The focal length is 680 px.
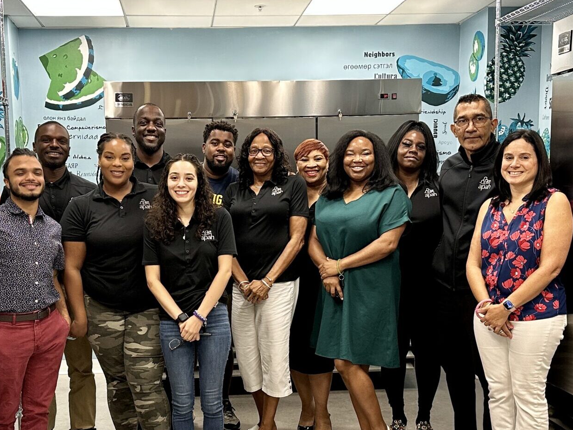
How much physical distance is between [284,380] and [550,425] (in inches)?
53.0

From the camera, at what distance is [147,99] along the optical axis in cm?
604

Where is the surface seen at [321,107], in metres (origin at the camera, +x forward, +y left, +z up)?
(6.19, -0.30, 0.95)

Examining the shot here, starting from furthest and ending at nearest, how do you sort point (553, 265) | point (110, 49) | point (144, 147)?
point (110, 49)
point (144, 147)
point (553, 265)

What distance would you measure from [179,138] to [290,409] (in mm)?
2614

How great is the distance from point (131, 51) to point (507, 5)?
3.47 metres

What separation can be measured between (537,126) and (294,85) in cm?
226

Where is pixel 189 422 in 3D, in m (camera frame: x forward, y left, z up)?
(3.12, 0.45, -0.97)

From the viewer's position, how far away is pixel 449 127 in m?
7.24

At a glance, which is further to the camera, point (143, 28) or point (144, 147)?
point (143, 28)

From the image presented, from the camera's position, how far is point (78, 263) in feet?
10.4

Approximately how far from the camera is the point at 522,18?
619cm

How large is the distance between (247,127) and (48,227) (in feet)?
10.7

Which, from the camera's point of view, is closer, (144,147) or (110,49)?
(144,147)

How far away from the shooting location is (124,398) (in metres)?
3.37

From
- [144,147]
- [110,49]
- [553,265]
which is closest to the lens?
[553,265]

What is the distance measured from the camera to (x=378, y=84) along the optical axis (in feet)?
20.5

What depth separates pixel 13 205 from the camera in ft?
9.45

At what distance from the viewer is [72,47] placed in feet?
21.5

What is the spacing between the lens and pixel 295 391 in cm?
496

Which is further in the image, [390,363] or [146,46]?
[146,46]

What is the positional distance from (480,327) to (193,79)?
176 inches

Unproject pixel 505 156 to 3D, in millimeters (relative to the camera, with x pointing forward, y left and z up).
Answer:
(3123, -959, 253)
